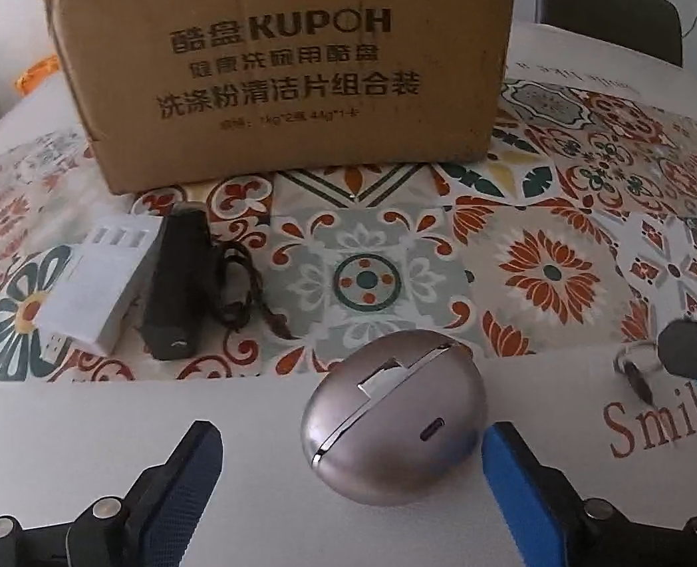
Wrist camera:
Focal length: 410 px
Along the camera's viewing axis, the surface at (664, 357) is 10.5 centimeters out.
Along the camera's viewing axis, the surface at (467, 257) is 18.9 centimeters out.
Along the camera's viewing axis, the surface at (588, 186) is 22.9 centimeters out.
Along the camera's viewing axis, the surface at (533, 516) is 7.1 centimeters out.
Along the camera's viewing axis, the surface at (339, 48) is 17.2 centimeters out.
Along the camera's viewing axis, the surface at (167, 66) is 16.7 centimeters out.
